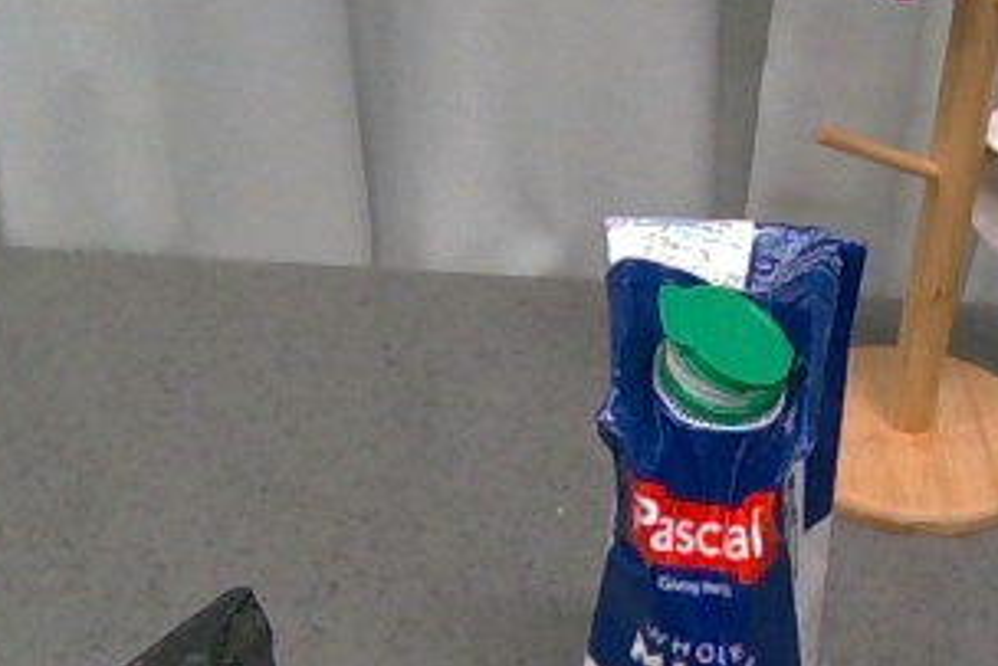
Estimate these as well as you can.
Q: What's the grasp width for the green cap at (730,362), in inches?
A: 1.2in
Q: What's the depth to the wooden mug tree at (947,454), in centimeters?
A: 58.1cm
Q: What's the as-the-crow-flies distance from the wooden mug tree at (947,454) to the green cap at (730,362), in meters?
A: 0.307m
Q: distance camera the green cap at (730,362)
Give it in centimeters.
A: 29.4cm
